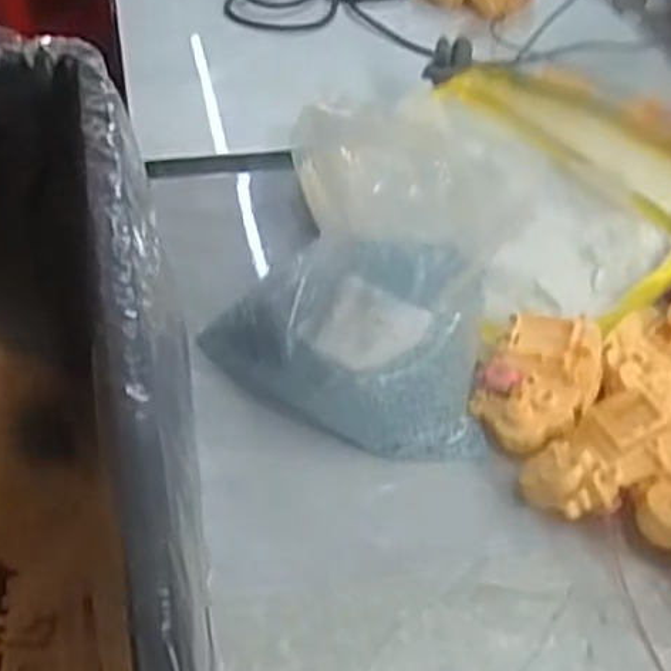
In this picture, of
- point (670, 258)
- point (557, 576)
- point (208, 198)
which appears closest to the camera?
point (557, 576)

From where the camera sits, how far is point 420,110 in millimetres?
792

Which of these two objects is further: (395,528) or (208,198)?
(208,198)

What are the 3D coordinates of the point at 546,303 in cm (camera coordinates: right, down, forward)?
(15.3, -2.4, 68.7)

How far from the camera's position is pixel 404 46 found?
1.01 meters

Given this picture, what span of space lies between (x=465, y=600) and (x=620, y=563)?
0.10 meters

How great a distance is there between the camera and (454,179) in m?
0.58

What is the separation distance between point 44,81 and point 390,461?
0.32 metres

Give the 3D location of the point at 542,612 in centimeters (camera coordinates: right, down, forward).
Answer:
(11.4, 15.1, 54.1)

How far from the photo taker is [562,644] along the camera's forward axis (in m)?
0.53

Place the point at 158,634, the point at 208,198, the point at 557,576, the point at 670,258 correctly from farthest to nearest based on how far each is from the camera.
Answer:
the point at 208,198 > the point at 670,258 > the point at 557,576 > the point at 158,634

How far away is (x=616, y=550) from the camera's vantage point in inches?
22.61

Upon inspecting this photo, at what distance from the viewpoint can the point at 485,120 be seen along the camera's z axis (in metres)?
0.80

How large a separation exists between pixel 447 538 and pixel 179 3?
0.72 m

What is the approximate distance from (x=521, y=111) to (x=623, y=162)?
98mm

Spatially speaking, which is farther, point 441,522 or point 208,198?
point 208,198

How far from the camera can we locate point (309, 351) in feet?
1.87

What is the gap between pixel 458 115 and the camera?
79.1 centimetres

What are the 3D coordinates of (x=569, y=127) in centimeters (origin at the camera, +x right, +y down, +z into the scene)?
(20.3, -18.1, 80.9)

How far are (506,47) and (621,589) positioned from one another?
643 mm

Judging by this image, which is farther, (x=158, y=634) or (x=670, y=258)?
(x=670, y=258)

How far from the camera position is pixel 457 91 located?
2.678ft
